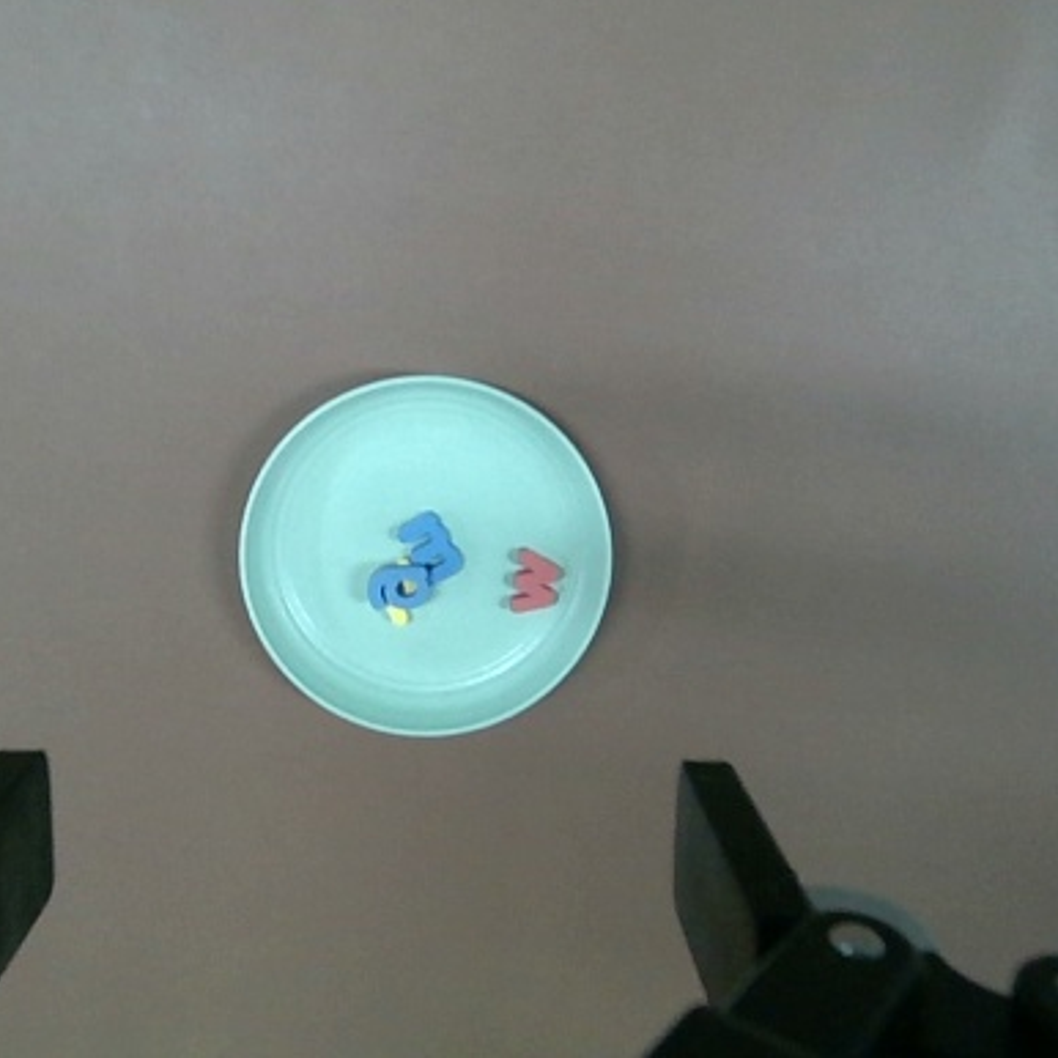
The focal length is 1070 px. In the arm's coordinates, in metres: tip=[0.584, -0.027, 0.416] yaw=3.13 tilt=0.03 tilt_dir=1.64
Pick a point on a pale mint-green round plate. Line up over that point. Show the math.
Pale mint-green round plate: pixel (409, 448)
Going straight down, the gripper lands at: (413, 434)
Offset right in the image ≈ -0.003 m
Offset up in the image ≈ -0.007 m
Image right, in the arm's axes = (cos(yaw), sin(yaw)) = (cos(3.13), sin(3.13)) = (-1.000, 0.012)
Image up, in the arm's axes = (-sin(yaw), cos(yaw)) = (-0.012, -1.000)
Move = offset right × image right + offset up × image up = -0.003 × (-1.000, 0.012) + (-0.007) × (-0.012, -1.000) = (0.003, 0.007) m
New position = tip + move = (0.584, -0.027) + (0.003, 0.007) = (0.587, -0.020) m
Distance to move = √(0.003² + 0.007²) = 0.008 m
Lined up before the move (within 0.02 m)? 0.008 < 0.02, so yes
